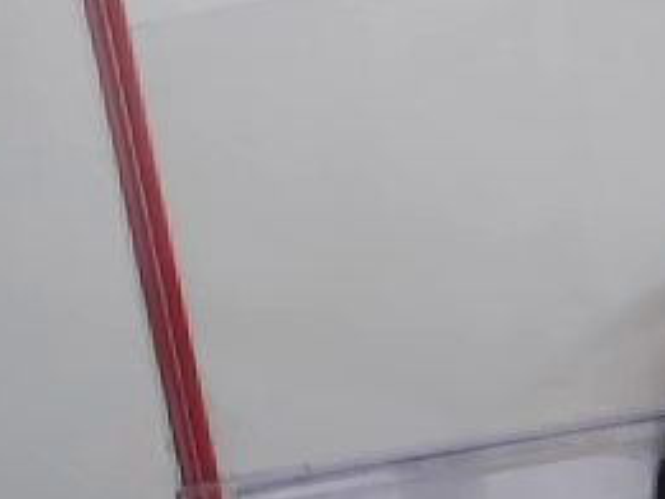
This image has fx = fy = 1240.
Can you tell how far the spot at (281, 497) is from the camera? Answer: 34.3 centimetres
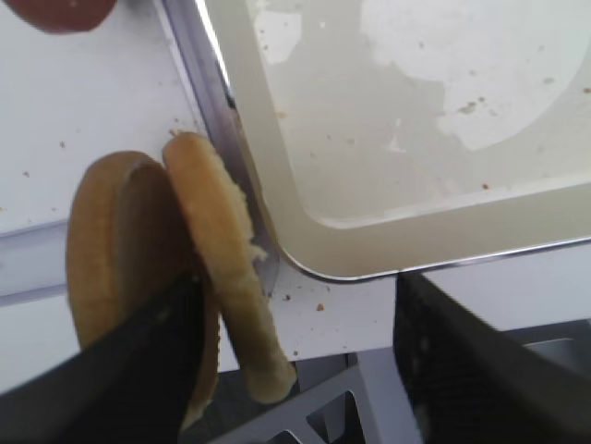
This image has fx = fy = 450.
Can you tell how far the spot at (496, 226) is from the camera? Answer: 17.4 centimetres
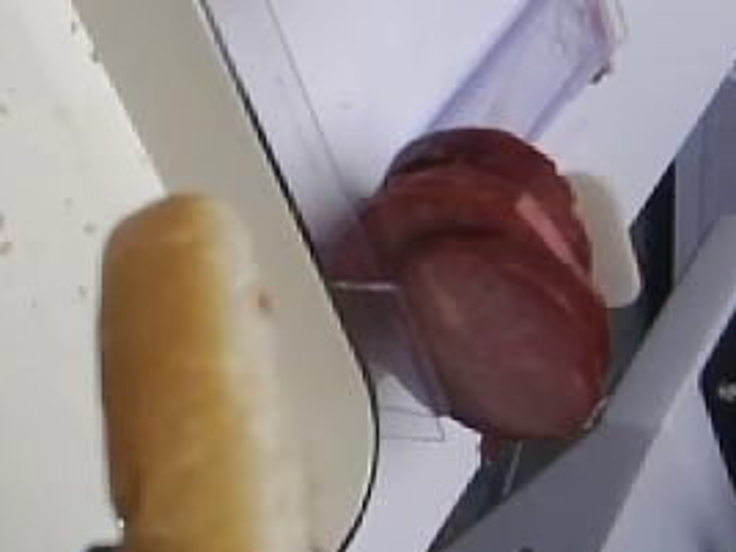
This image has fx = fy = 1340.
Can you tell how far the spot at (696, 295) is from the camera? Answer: 48.9 centimetres
